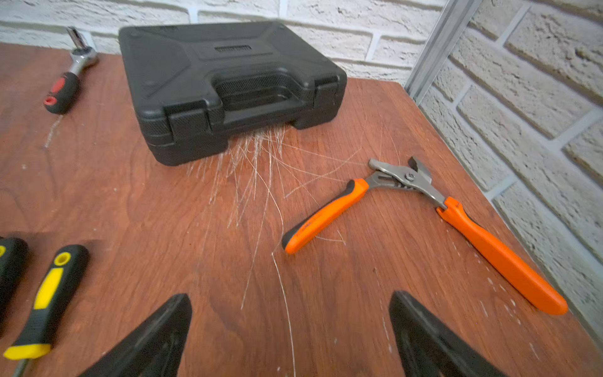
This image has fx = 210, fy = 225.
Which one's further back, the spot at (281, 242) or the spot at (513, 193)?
From the camera's viewpoint, the farther of the spot at (281, 242) and the spot at (513, 193) is the spot at (513, 193).
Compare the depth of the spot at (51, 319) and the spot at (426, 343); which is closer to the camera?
Of the spot at (51, 319) and the spot at (426, 343), the one in front from the camera's view is the spot at (426, 343).
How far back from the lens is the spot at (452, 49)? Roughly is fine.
The camera sees the spot at (452, 49) at a depth of 417 mm.
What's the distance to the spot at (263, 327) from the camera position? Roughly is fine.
From the viewpoint of this photo, the spot at (263, 327) is 197 mm away.
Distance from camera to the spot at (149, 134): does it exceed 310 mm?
no
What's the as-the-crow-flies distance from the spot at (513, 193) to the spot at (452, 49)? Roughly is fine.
Taking depth into account, the spot at (513, 193) and the spot at (452, 49) are 280 mm apart.
